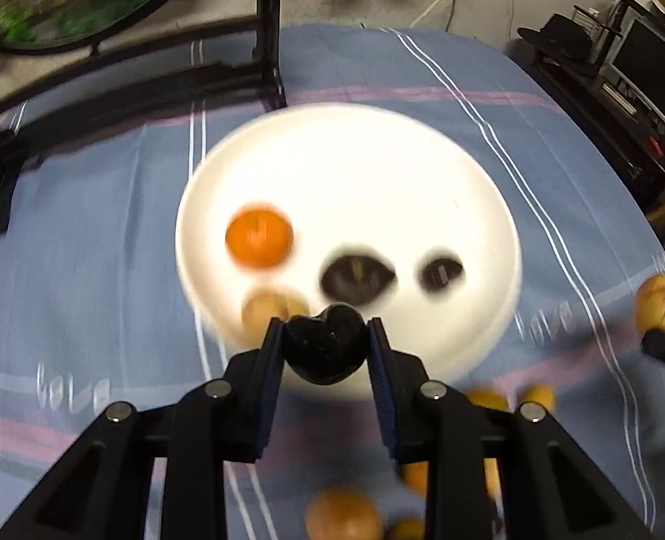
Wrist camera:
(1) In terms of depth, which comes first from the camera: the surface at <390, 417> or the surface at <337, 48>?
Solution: Pretty sure it's the surface at <390, 417>.
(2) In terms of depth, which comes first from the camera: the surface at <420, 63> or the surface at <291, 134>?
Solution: Pretty sure it's the surface at <291, 134>.
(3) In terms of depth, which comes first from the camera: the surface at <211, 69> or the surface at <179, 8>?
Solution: Pretty sure it's the surface at <211, 69>.
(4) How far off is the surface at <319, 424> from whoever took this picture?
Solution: 19.3 cm.
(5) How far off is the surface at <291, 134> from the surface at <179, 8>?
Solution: Just about 77.7 cm.
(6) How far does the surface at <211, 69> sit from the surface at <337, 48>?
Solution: 20.1 cm
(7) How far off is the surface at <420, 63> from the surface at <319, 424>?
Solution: I'd say 43.7 cm.
